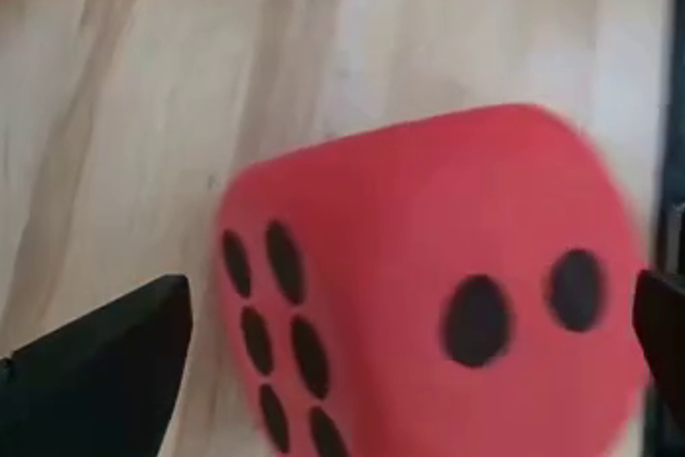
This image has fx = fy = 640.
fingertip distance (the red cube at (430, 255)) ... 0.3 inches
